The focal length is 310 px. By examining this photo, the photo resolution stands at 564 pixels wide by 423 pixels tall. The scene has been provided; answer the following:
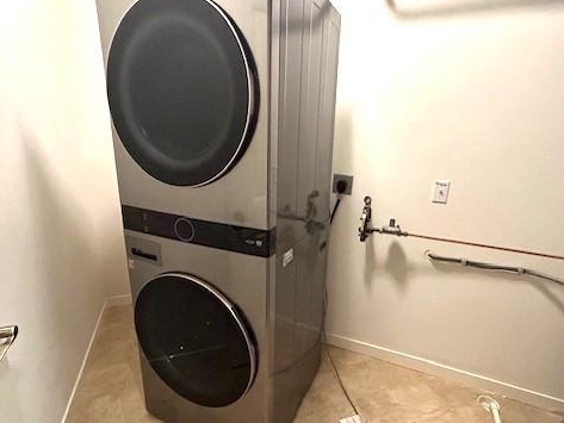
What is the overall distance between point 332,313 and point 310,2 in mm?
1504

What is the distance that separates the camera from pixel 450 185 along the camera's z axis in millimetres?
1362

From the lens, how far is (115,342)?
1.86 m

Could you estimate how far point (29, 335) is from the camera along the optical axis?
113 centimetres

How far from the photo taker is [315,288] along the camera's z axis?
4.61ft

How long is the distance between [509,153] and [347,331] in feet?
3.99

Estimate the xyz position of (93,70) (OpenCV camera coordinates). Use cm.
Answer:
(-104, -78, 180)

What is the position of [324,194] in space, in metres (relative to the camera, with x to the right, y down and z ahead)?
(0.19, -0.07, 1.35)

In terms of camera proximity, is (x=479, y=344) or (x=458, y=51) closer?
(x=458, y=51)

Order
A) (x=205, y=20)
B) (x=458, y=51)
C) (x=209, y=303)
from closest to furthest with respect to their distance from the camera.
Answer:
(x=205, y=20), (x=209, y=303), (x=458, y=51)

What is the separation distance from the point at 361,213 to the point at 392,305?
20.8 inches

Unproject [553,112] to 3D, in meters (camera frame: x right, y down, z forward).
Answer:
(1.03, -0.37, 1.15)

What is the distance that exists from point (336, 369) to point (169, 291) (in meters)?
1.08

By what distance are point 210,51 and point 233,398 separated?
3.55 feet

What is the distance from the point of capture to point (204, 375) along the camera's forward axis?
1120mm

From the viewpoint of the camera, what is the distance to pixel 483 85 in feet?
4.01

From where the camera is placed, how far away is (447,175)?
1359 millimetres

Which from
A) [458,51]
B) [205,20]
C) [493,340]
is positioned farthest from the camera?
[493,340]

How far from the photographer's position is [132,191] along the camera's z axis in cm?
104

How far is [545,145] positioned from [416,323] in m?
0.99

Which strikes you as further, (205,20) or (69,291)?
(69,291)

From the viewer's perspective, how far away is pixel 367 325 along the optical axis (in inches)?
68.0
